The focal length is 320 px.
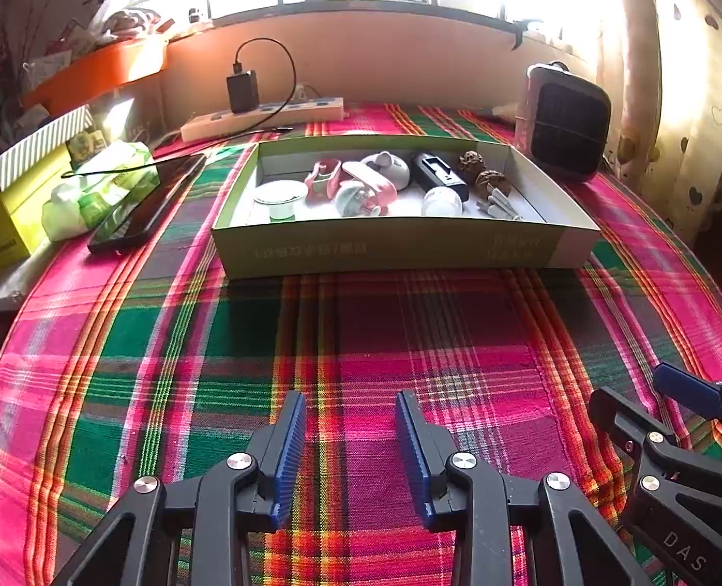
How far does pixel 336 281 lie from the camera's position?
0.578 ft

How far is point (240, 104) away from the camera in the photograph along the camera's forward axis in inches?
15.84

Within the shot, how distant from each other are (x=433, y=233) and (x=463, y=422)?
9.5cm

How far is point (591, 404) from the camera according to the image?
0.382 feet

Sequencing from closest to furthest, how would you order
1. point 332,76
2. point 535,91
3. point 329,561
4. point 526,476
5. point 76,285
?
point 329,561
point 526,476
point 76,285
point 535,91
point 332,76

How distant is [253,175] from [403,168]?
121mm

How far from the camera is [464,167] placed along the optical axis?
0.25 metres

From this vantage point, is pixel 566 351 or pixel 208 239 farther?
pixel 208 239

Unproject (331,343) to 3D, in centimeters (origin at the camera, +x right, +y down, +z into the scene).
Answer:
(-1.4, 2.4, 14.8)

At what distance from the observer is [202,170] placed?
0.991 ft

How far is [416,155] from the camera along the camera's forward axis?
25.9cm

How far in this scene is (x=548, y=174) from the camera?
1.024ft

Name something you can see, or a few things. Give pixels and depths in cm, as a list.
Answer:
- black phone (149, 201): 25.2 cm
- power strip (262, 113): 39.7 cm
- green tissue pack (97, 191): 22.7 cm
- shallow green-and-white cardboard box (392, 250): 17.0 cm
- small grey heater (568, 124): 26.1 cm
- small white cup (281, 196): 17.7 cm

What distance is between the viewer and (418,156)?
0.841 ft

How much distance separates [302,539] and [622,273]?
0.914ft

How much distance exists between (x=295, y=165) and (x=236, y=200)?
0.320 feet

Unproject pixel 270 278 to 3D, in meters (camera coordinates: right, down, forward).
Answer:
(-0.052, -0.009, 0.177)

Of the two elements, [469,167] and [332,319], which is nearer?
[332,319]
